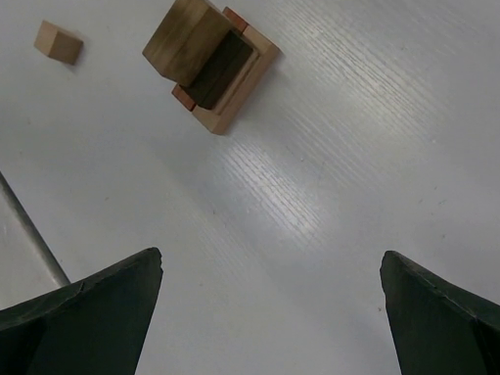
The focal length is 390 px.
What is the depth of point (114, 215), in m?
0.400
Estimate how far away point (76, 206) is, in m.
0.425
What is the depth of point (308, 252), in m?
0.307
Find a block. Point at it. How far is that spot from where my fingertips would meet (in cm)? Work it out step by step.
Where the fingertips would meet: pixel (269, 258), depth: about 14.9 cm
Block: pixel (57, 43), depth: about 39.8 cm
Forward = object depth - fingertip depth = 39.8 - 14.9 = 24.9 cm
Right of the fingertips: about -23.2 cm
Down from the fingertips: about -19.3 cm
Distance = sqrt(forward^2 + right^2 + down^2) = sqrt(24.9^2 + (-23.2)^2 + (-19.3)^2) = 39.1 cm
